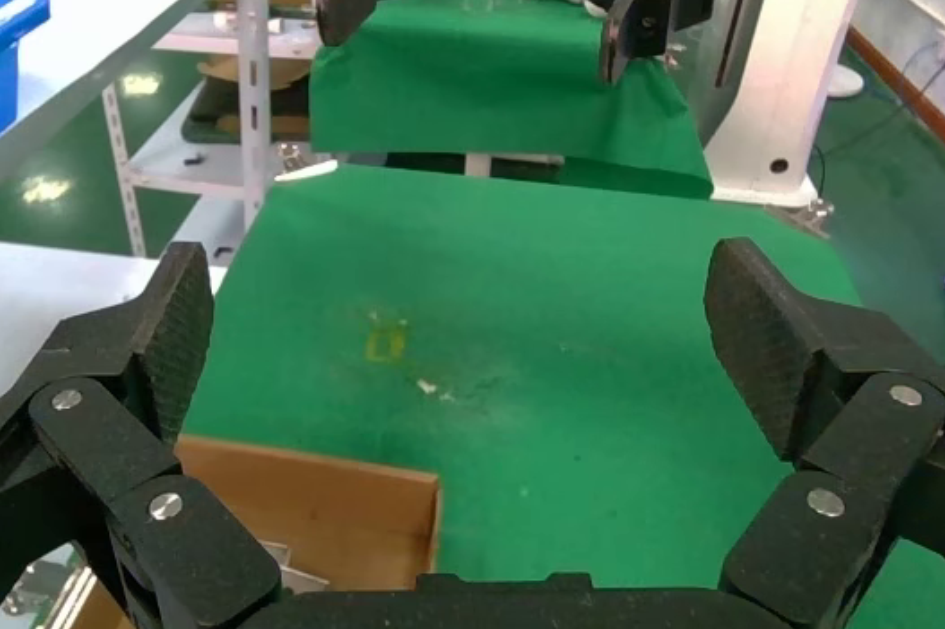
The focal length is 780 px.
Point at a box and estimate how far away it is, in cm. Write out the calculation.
Position in the image: (346, 509)
Opposite edges: (295, 567), (313, 455)
Size in pixels = √((313 − 295)² + (567 − 455)²) = 113 px
Actual size ≈ 7.0 cm
Distance from the camera = focal length × actual size ÷ size in pixels = 780 × 7.0 ÷ 113 = 48.3 cm
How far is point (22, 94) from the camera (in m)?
0.396
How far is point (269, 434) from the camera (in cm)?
57.6
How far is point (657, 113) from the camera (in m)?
1.336
